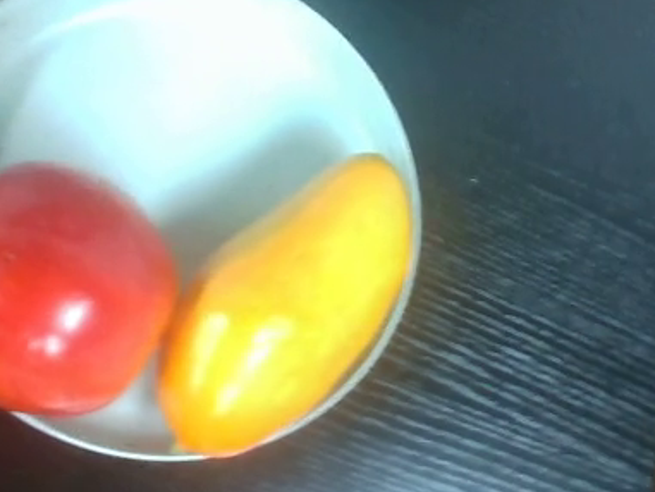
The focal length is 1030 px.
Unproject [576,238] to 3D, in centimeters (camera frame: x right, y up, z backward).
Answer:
(11.2, 0.3, -46.2)

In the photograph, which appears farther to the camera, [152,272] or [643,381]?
[643,381]

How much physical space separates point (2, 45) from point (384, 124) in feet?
0.496

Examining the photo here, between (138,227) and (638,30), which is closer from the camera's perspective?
(138,227)

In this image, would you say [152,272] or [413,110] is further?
[413,110]

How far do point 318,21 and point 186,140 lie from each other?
0.243ft

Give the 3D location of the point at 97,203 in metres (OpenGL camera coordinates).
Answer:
(-0.077, 0.014, -0.348)

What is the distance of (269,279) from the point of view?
35.8 cm

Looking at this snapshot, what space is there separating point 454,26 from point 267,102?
0.331 ft

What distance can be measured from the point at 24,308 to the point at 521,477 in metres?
0.223

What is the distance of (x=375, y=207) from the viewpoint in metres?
0.384

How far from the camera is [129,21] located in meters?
0.408

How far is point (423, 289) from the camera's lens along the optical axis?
43.8 cm

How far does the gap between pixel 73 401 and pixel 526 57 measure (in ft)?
0.847

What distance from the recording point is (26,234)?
325 mm

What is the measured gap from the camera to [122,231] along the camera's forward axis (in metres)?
0.350

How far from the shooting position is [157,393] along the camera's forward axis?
15.33 inches

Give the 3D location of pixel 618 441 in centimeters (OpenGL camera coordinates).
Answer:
(12.6, -8.5, -44.6)

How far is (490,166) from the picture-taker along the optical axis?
1.500 feet

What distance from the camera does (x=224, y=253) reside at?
37.3 centimetres

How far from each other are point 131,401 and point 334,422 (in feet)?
0.271
